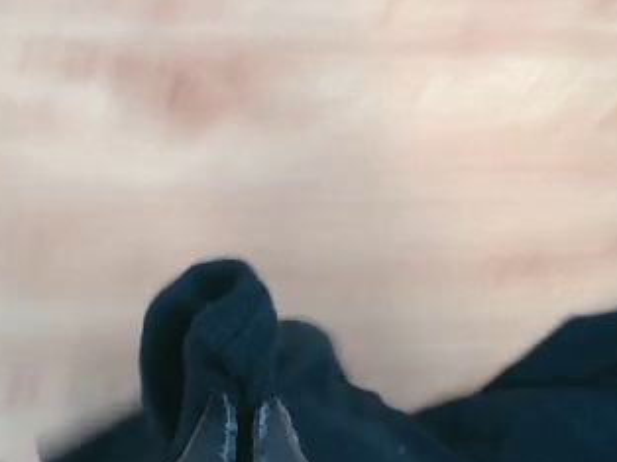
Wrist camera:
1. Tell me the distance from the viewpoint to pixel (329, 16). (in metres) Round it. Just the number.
0.49
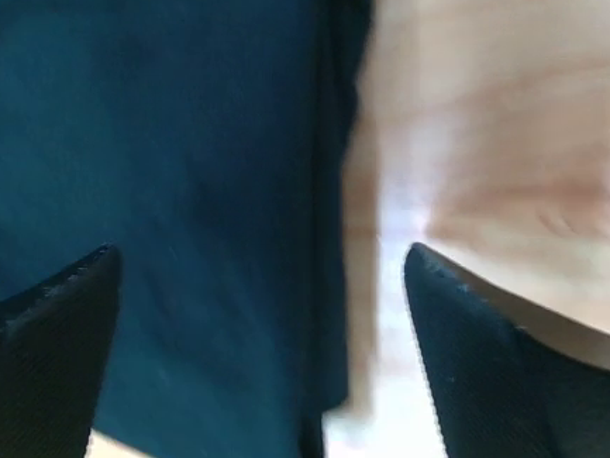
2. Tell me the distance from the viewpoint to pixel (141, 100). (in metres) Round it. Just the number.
0.15
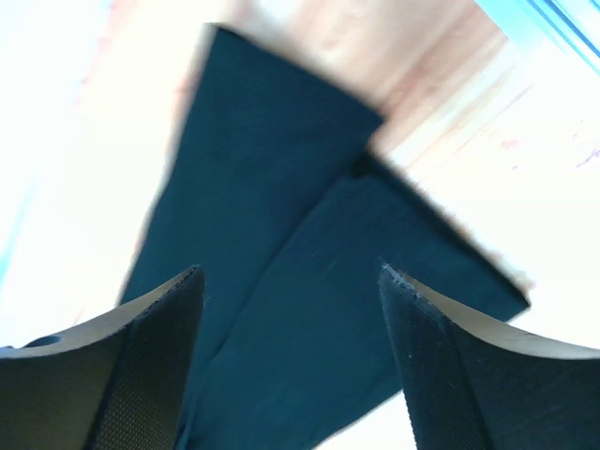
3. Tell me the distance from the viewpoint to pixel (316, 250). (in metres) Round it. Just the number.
0.24
